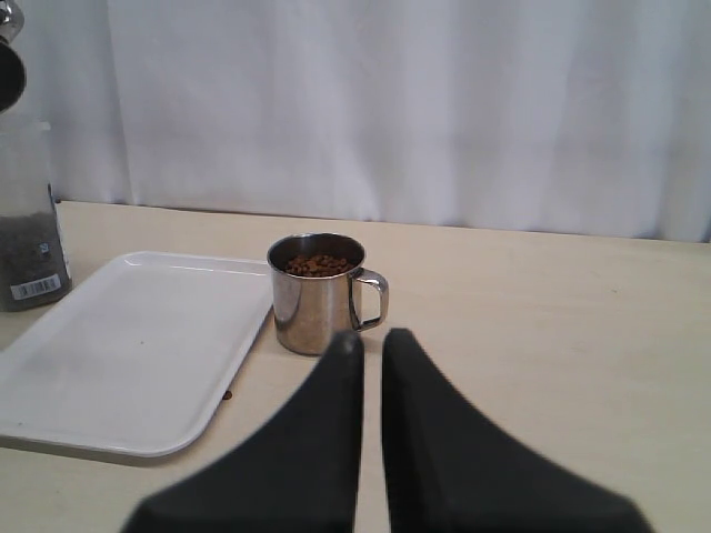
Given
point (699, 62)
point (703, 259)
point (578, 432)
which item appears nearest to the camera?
point (578, 432)

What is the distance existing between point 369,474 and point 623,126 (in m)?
0.493

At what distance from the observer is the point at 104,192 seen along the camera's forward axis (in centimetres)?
78.2

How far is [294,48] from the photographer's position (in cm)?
64.4

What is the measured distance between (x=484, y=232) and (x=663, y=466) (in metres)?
0.379

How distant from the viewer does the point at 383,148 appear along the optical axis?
0.686m

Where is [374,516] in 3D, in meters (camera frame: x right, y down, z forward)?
(0.013, 0.165, 0.335)

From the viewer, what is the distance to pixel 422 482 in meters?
0.061

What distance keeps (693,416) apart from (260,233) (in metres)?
0.491

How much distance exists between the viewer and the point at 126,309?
1.750ft

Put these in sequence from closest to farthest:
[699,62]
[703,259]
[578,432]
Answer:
[578,432]
[699,62]
[703,259]

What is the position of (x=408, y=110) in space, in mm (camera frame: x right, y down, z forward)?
(65, -162, 659)

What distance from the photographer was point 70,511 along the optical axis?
33.4 centimetres

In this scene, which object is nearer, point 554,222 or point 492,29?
point 492,29

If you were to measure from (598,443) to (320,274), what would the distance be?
0.822 ft

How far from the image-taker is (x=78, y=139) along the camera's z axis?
75.0 cm

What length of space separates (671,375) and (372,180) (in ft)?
1.301

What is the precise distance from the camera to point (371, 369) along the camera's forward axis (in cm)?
45.6

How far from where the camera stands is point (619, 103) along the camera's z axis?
0.620 meters

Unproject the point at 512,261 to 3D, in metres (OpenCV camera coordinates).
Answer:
(0.184, 0.019, 0.638)

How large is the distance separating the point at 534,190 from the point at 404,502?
2.141ft

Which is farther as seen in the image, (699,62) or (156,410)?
(699,62)

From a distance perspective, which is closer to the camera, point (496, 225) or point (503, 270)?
point (503, 270)
